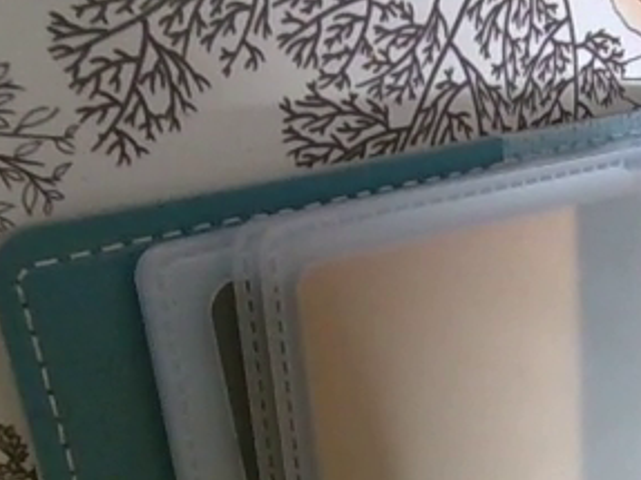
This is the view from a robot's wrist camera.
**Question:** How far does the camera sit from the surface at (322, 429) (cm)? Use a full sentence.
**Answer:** From the lens, the surface at (322, 429) is about 8.8 cm away.

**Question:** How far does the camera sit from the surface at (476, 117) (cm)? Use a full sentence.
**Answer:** From the lens, the surface at (476, 117) is about 10.6 cm away.

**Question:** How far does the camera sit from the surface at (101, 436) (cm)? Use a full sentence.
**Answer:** From the lens, the surface at (101, 436) is about 8.7 cm away.

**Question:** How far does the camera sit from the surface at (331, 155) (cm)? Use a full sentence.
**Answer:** From the lens, the surface at (331, 155) is about 9.8 cm away.

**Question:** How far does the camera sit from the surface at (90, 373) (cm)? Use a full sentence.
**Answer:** From the lens, the surface at (90, 373) is about 8.5 cm away.

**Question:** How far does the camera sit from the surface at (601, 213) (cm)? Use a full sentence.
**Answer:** From the lens, the surface at (601, 213) is about 10.1 cm away.

